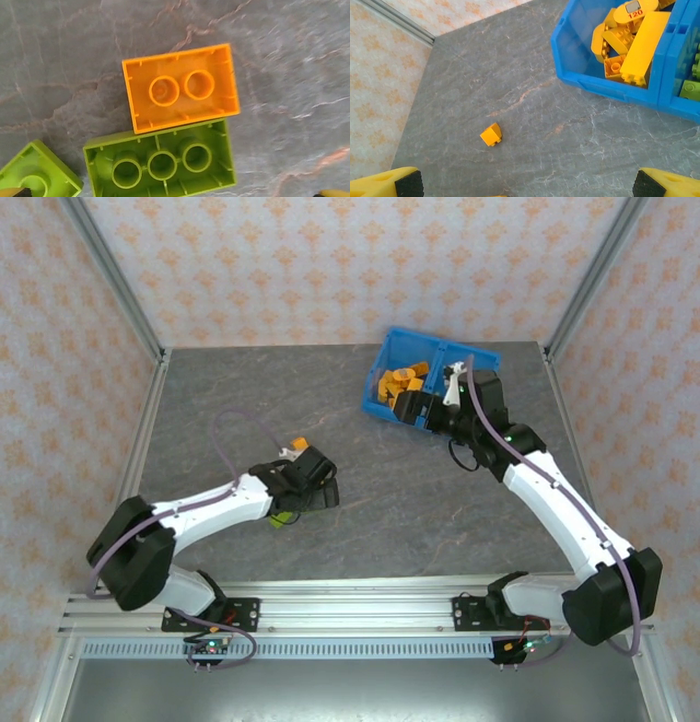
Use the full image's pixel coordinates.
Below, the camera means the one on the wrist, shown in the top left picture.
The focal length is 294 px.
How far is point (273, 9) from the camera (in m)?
0.156
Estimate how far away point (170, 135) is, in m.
0.135
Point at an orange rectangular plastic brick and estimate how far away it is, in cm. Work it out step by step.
Position in the image: (181, 87)
Endpoints: (129, 97), (234, 80)
Apparent size = √((234 − 129)² + (97 − 80)²) = 106 px
Real size ≈ 4.7 cm
Distance from the camera = focal length × real size / apparent size = 294 × 4.7 / 106 = 13.0 cm
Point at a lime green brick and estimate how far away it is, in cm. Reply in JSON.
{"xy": [159, 167], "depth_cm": 13.5}
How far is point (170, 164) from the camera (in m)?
0.133
